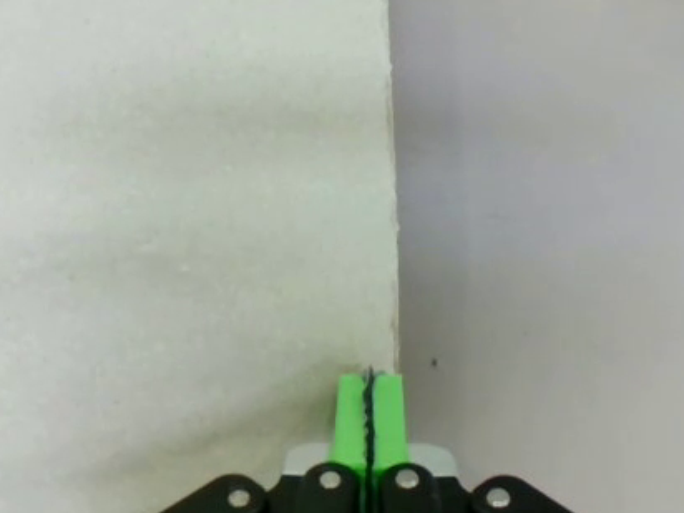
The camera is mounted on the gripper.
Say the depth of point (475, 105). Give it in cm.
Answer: 20.4 cm, roughly.
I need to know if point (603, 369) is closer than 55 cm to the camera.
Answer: yes
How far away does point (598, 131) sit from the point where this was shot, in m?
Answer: Depth: 0.208 m.
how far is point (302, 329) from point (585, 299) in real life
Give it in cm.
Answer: They're about 13.1 cm apart.
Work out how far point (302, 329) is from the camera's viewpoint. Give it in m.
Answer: 0.139 m or so.
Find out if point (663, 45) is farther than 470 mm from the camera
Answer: no
